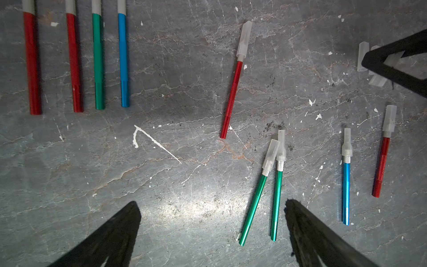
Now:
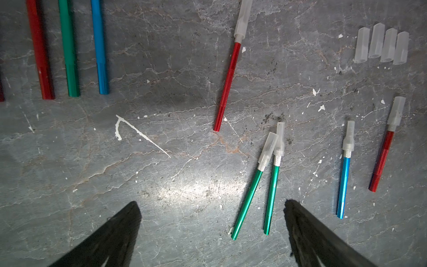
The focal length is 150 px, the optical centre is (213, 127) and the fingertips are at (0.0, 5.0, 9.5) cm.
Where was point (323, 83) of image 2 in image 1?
[318, 94]
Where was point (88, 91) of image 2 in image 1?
[111, 105]
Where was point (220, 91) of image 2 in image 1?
[225, 102]
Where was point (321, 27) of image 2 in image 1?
[312, 46]
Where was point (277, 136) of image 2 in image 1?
[279, 142]
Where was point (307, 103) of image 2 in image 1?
[305, 112]
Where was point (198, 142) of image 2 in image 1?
[206, 149]
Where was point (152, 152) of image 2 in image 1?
[164, 159]
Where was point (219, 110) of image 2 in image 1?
[225, 120]
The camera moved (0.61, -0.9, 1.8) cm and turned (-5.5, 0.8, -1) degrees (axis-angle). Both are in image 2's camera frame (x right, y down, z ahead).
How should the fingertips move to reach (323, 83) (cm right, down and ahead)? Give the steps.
In image 1: (318, 94)
Lens distortion: small
Without the rotation = (318, 94) rotated by (5.5, -0.8, 1) degrees = (318, 81)
Parallax in x = 318 − 323 = -5 px, too small to triangulate
Depth by eye ≈ 20.1 cm
Right of the camera ≈ 14.8 cm
Down from the camera ≈ -5.6 cm
From the fingertips = (right, down, depth) − fingertips = (14.8, -5.6, 20.1) − (0.0, 5.0, 9.5) = (14.8, -10.6, 10.6) cm
Between the fingers? no
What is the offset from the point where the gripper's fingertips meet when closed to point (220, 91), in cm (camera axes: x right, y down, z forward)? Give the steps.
In image 1: (225, 102)
Lens distortion: small
Without the rotation = (225, 102) rotated by (5.5, -0.8, 1) degrees = (224, 87)
Parallax in x = 224 − 220 = 4 px, too small to triangulate
Depth by eye ≈ 17.4 cm
Right of the camera ≈ 0.8 cm
Down from the camera ≈ -4.0 cm
From the fingertips = (right, down, depth) − fingertips = (0.8, -4.0, 17.4) − (0.0, 5.0, 9.5) = (0.8, -9.0, 7.9) cm
Between the fingers? no
